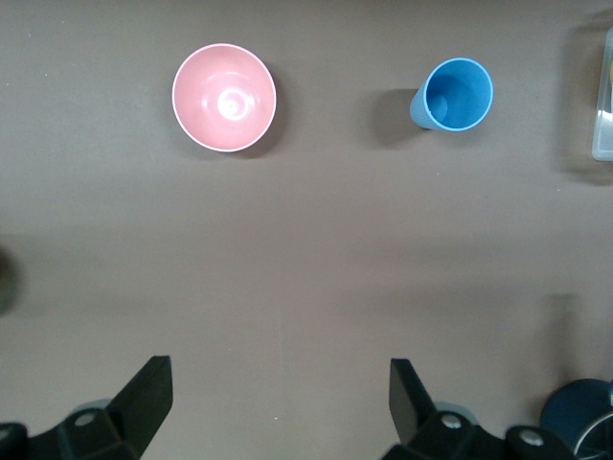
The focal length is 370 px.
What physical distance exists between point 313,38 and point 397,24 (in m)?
0.118

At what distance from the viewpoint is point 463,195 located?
55.1 cm

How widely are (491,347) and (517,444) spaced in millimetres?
564

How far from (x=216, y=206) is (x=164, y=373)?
42.7cm

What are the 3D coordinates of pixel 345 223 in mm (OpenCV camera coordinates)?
(54, -12, 557)

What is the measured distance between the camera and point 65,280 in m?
0.569

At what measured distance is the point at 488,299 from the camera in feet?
1.889

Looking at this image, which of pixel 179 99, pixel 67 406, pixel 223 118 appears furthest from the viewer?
pixel 67 406

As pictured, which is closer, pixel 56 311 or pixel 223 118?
pixel 223 118

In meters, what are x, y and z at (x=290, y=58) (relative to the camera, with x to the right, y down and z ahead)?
(-0.026, -0.243, 0.520)

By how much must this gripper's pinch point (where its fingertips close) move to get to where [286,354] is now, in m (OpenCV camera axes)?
(-0.024, 0.135, 0.424)

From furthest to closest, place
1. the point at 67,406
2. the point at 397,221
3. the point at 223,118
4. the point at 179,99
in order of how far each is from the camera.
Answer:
the point at 67,406
the point at 397,221
the point at 223,118
the point at 179,99

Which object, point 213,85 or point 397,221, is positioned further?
point 397,221

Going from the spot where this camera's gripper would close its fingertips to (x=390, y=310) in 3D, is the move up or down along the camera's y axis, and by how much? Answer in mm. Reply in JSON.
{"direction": "down", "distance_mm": 63}

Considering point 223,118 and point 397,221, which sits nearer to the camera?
point 223,118

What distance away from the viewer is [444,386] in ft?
1.960

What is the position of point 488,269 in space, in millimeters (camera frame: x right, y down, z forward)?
(276, 59, 569)

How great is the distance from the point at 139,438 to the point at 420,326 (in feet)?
1.711

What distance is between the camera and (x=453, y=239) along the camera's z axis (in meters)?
0.561

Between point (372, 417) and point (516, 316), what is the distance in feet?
0.928

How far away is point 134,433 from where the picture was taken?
0.117 m

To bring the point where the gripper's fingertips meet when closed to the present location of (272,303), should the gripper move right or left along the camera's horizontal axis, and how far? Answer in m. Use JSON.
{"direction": "left", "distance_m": 0.046}

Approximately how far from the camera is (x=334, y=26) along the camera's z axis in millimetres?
514

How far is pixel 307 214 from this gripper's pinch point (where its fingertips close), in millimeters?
400

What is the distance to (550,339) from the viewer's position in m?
0.586

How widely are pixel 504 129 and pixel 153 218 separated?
0.534 m

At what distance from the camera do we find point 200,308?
1.890 feet
